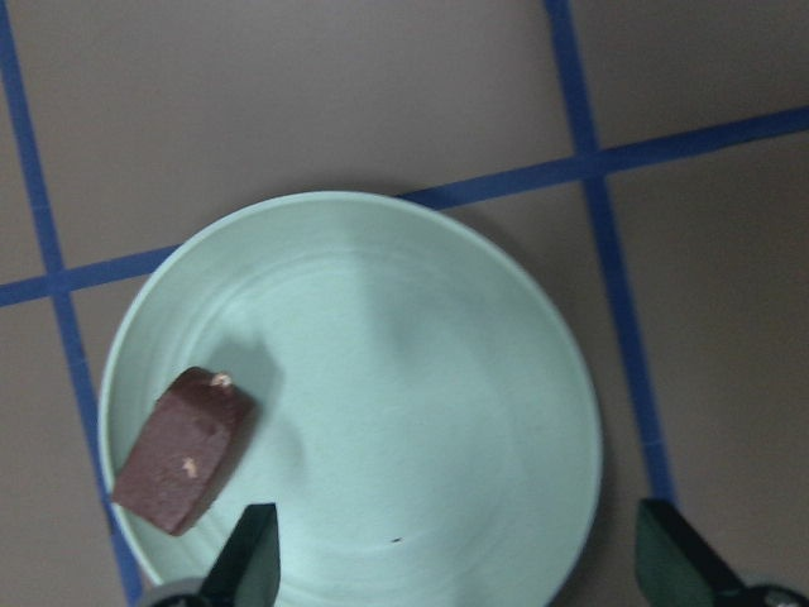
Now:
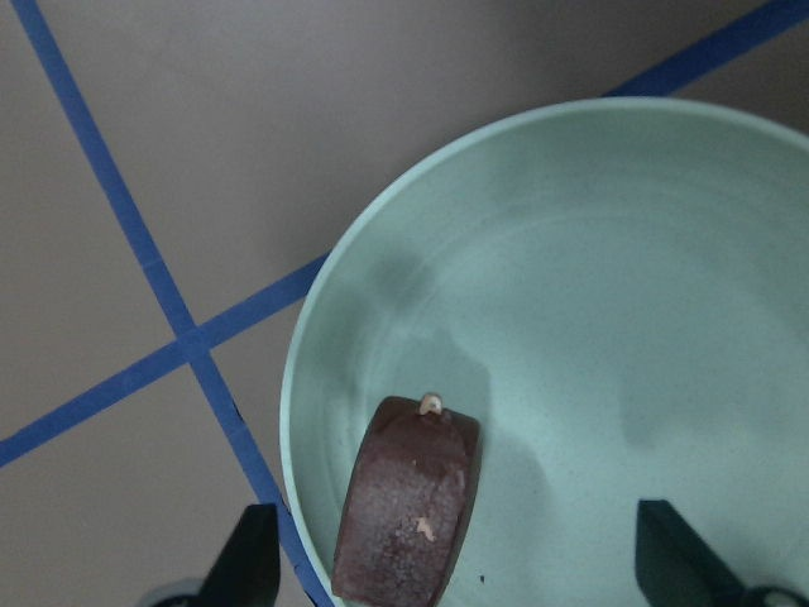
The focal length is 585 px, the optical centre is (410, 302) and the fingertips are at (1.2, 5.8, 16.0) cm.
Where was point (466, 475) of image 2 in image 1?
[230, 437]
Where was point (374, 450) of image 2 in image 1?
[167, 403]
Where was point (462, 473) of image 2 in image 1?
[227, 434]
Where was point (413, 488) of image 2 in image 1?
[189, 437]
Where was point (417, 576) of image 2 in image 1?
[176, 500]
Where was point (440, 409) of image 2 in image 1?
[227, 384]
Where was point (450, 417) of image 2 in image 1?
[232, 393]
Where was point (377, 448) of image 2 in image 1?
[170, 401]
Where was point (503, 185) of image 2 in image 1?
[326, 234]
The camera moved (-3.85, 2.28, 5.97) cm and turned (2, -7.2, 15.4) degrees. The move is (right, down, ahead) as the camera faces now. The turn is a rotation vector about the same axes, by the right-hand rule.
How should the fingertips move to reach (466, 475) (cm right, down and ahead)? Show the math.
Same point in image 1: (230, 437)
Lens distortion: small
Without the rotation = (230, 437) rotated by (-2, 7.2, -15.4) degrees = (349, 487)
Parallax in x = 349 - 466 = -117 px
Pixels from centre = 349 - 410 = -61 px
Depth = (focal length * move right - pixels from centre * move ahead) / parallax = (585 * (-3.85) - (-61) * 5.97) / (-117) = (-2252.25 - (-364.17)) / (-117) = -1888.08 / (-117) = 16.1 cm
Right of the camera = (x - centre x) * depth / focal length = (466 - 410) * 16.1 / 585 = 1.5 cm
Down from the camera = (y - centre y) * depth / focal length = (475 - 302) * 16.1 / 585 = 4.8 cm
From the fingertips = (right, down, depth) - fingertips = (1.5, 4.8, 16.1) - (1.2, 5.8, 16.0) = (0.3, -1.0, 0.1) cm
Is that point where the fingertips would close? maybe
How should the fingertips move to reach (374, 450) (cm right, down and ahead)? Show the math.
Same point in image 1: (167, 403)
Lens distortion: small
Without the rotation = (167, 403) rotated by (-2, 7.2, -15.4) degrees = (283, 469)
Parallax in x = 283 - 374 = -91 px
Pixels from centre = 283 - 410 = -127 px
Depth = (focal length * move right - pixels from centre * move ahead) / parallax = (585 * (-3.85) - (-127) * 5.97) / (-91) = (-2252.25 - (-758.19)) / (-91) = -1494.06 / (-91) = 16.4 cm
Right of the camera = (x - centre x) * depth / focal length = (374 - 410) * 16.4 / 585 = -1.0 cm
Down from the camera = (y - centre y) * depth / focal length = (450 - 302) * 16.4 / 585 = 4.1 cm
From the fingertips = (right, down, depth) - fingertips = (-1.0, 4.1, 16.4) - (1.2, 5.8, 16.0) = (-2.2, -1.7, 0.4) cm
Is that point where the fingertips would close? maybe
